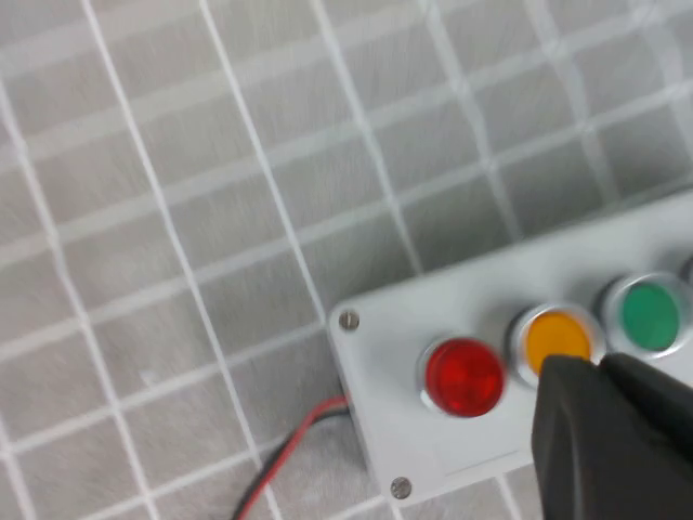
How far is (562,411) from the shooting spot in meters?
0.099

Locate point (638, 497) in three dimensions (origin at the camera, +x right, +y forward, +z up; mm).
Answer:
(33, 74, -26)

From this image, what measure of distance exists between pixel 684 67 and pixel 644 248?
0.414 ft

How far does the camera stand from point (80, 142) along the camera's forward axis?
28.7cm

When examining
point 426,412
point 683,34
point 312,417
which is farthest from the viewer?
point 683,34

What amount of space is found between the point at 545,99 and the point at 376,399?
166 millimetres

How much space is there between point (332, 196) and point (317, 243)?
0.022 meters

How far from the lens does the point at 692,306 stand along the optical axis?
0.218m

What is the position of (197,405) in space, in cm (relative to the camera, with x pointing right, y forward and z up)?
(-6.1, 28.1, -5.9)

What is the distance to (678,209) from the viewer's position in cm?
23.2

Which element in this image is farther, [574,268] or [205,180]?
[205,180]

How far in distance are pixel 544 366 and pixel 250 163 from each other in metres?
0.200

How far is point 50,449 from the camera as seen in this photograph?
0.910 feet

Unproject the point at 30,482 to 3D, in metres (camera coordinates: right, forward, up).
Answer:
(-0.129, 0.276, -0.089)

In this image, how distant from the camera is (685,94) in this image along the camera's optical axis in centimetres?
30.3

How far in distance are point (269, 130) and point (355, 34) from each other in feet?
0.193

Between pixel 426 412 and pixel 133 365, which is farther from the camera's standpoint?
pixel 133 365

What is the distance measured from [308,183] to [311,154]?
0.043 ft

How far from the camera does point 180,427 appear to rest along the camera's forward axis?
0.920 feet

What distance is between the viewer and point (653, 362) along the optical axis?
22.1 centimetres

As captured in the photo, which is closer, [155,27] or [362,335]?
[362,335]

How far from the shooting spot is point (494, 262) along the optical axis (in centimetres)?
22.5

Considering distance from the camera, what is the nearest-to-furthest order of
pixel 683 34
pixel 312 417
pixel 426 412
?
pixel 426 412 < pixel 312 417 < pixel 683 34
